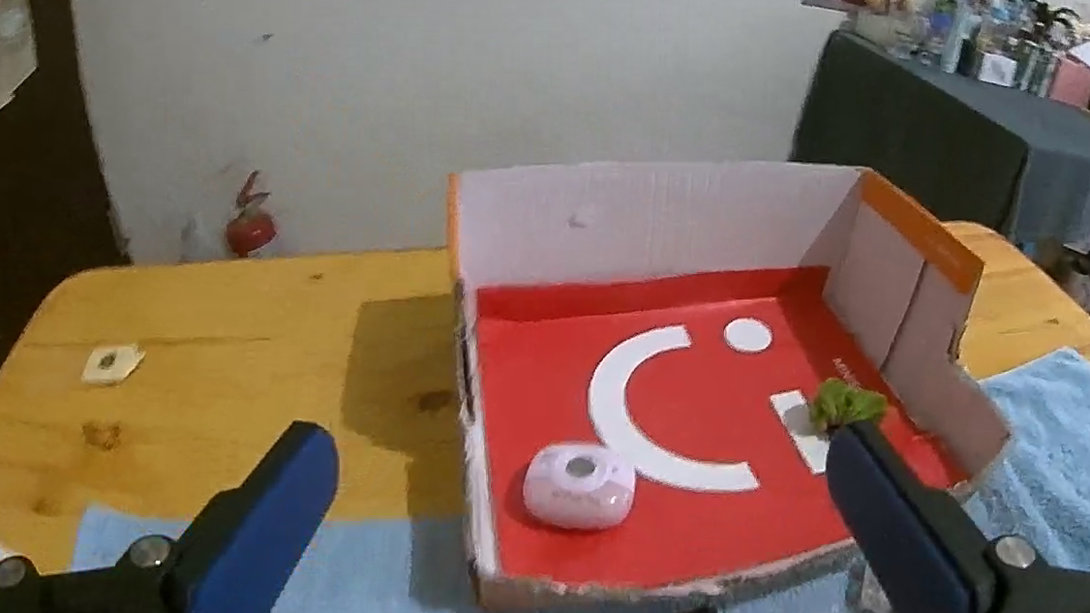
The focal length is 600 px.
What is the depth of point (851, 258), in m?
0.400
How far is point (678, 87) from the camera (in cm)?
133.4
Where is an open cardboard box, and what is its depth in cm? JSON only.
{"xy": [649, 204], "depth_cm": 36.9}
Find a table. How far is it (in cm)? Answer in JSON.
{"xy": [213, 340], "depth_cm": 35.6}
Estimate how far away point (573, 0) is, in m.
1.182
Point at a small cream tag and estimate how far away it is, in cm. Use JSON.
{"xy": [111, 364], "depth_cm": 31.7}
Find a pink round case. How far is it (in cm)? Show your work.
Position in the image: (578, 487)
Edge pixels: (522, 483), (635, 490)
Size in the image = sqrt((635 - 522)^2 + (490 - 483)^2) = 113 px
Physical size ≈ 5.2 cm
Depth = focal length * physical size / size in the image = 600 * 5.2 / 113 = 27.6 cm
